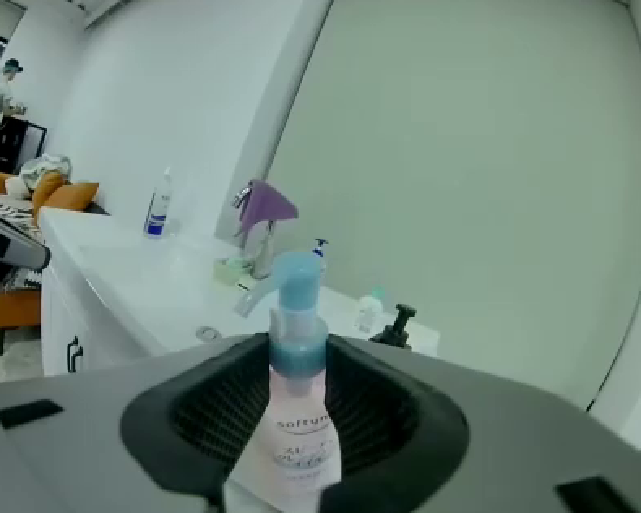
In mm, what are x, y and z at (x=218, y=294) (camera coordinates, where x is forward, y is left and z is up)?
(673, 290, -115)

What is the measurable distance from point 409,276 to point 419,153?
1.392ft

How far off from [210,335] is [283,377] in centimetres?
56.5

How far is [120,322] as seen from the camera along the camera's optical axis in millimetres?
264

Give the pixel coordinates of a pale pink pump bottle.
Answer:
(294,408)

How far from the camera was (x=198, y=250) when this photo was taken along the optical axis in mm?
750

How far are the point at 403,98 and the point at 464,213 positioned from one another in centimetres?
47.5

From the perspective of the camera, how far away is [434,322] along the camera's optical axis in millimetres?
791

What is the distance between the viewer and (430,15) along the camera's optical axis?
27.44 inches

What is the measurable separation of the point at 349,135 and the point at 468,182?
1.494ft

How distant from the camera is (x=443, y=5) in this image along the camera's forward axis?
2.204 feet

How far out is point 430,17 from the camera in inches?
27.46

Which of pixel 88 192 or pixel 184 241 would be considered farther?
pixel 88 192

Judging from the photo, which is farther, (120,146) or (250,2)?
(120,146)

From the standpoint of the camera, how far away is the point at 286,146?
0.936m

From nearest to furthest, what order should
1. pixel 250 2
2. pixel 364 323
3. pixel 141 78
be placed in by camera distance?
pixel 364 323, pixel 250 2, pixel 141 78

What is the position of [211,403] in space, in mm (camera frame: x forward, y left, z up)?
(72, 34, -49)

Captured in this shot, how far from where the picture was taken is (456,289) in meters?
0.763
